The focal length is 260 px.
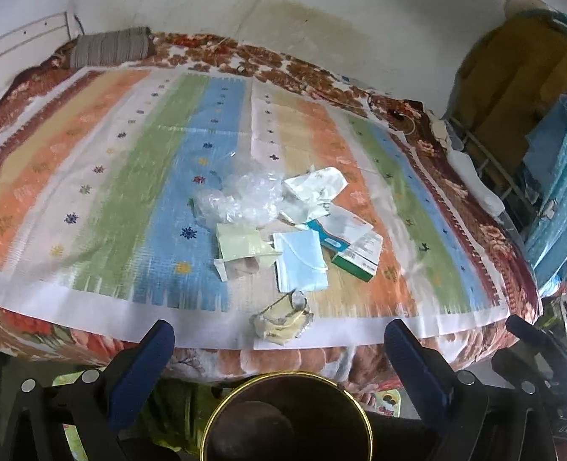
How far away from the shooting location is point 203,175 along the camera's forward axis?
0.431 meters

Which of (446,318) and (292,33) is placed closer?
(446,318)

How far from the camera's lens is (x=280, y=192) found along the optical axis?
363mm

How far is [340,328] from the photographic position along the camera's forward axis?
327 millimetres

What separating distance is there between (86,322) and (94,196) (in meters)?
0.201

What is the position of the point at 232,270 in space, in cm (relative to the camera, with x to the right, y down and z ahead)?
(-6.6, 5.2, 32.7)

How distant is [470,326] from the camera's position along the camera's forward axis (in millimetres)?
426

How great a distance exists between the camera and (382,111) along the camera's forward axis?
3.490 feet

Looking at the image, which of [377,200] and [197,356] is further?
[377,200]

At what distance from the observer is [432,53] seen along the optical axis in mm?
956

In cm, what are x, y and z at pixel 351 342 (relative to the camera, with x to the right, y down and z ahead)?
(9.5, 15.3, 32.6)

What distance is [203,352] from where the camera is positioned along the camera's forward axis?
264 millimetres

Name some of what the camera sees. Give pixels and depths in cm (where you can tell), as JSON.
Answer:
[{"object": "pale yellow packet", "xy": [240, 247], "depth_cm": 27.8}, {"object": "crumpled yellow wrapper", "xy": [282, 324], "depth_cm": 28.0}, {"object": "gold-rimmed round bin", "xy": [287, 443], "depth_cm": 40.8}, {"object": "green-and-white box", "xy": [357, 256], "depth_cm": 39.5}, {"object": "grey pillow", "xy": [113, 50]}, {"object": "bed", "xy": [22, 336]}]

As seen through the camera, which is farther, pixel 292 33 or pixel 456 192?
pixel 292 33

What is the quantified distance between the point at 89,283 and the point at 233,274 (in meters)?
0.188

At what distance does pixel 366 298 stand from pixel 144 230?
1.105 ft

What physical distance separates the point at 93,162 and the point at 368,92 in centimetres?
116.9

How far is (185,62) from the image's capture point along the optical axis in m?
0.801
